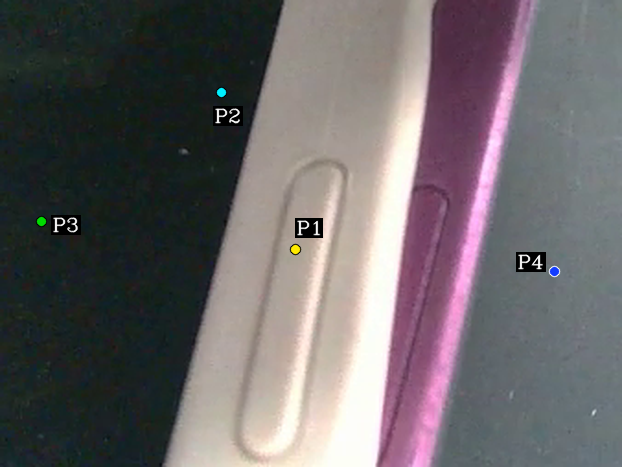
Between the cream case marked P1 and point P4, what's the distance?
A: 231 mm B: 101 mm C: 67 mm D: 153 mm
B: 101 mm
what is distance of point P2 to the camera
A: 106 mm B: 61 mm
A: 106 mm
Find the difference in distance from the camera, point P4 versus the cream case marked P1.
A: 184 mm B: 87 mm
B: 87 mm
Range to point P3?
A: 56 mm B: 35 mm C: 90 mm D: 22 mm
C: 90 mm
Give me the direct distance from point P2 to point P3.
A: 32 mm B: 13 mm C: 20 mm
A: 32 mm
